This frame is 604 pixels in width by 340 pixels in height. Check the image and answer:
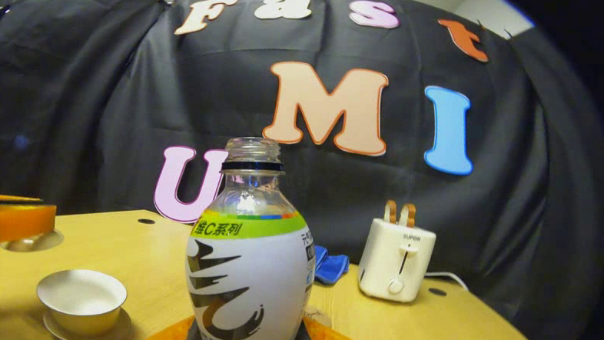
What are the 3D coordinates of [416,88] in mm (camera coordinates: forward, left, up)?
(698, -379, 308)

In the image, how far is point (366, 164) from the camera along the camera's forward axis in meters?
0.699

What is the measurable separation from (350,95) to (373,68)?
14.9 centimetres

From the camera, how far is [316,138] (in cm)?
71.1

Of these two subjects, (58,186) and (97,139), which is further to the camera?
(97,139)

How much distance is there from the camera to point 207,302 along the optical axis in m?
0.083

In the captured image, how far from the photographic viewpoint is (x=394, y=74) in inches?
27.90

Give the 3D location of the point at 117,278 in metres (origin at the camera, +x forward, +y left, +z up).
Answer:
(0.268, 0.286, -0.187)

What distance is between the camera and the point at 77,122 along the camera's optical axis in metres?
0.638

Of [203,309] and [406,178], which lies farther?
[406,178]

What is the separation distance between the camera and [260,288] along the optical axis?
0.285 ft

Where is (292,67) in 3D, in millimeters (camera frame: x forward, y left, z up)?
(723, 13, 373)

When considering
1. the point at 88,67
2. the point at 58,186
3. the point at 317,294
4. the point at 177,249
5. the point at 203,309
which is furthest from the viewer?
the point at 88,67

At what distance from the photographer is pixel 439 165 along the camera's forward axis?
2.186 feet

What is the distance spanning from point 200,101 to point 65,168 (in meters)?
0.602

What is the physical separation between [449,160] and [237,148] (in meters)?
0.737

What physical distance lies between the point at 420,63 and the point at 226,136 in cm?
74.1

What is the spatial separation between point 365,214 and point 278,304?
25.17 inches

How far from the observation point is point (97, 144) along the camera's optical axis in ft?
2.379

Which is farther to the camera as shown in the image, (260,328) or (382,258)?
(382,258)

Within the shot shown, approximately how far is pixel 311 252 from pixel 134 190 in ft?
3.052

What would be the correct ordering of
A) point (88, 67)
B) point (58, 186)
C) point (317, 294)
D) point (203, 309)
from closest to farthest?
1. point (203, 309)
2. point (317, 294)
3. point (58, 186)
4. point (88, 67)

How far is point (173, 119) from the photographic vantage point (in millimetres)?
836
